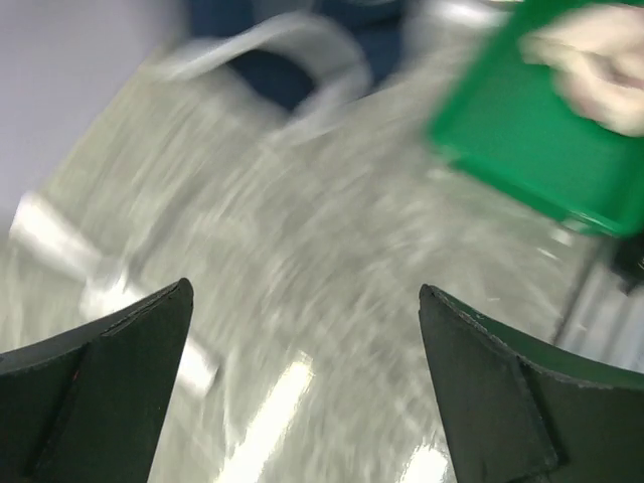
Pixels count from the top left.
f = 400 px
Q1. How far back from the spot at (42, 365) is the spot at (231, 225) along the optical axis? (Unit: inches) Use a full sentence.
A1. Depth-wise, the spot at (231, 225) exceeds the spot at (42, 365) by 18.2 inches.

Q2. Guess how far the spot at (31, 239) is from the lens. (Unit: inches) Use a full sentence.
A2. The picture puts the spot at (31, 239) at a depth of 21.9 inches.

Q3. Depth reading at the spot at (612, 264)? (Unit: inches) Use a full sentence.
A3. The distance between the lens and the spot at (612, 264) is 17.6 inches.

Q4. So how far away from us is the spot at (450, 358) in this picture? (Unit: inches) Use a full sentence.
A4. From the viewpoint of this photo, the spot at (450, 358) is 4.5 inches away.

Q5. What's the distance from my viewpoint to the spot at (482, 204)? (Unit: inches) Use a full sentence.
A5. The spot at (482, 204) has a depth from the camera of 19.6 inches.

